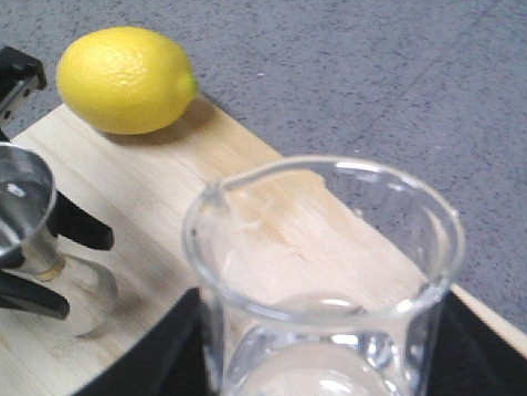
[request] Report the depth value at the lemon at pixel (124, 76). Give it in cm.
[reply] The depth is 31.0 centimeters.
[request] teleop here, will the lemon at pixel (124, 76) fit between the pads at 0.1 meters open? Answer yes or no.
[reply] yes
